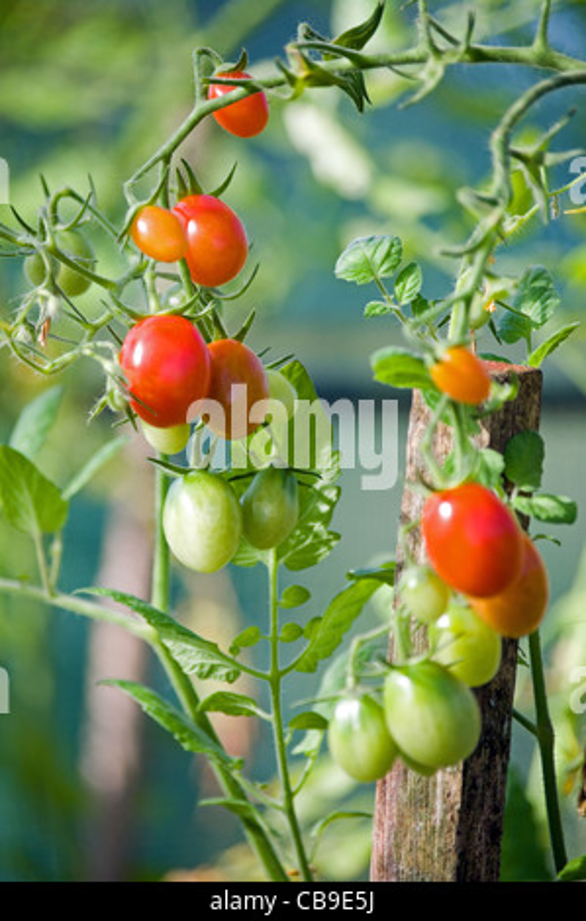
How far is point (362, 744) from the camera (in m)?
1.023
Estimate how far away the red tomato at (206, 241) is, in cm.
107.9
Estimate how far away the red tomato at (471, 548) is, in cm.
99.7
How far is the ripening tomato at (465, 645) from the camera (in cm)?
102.9
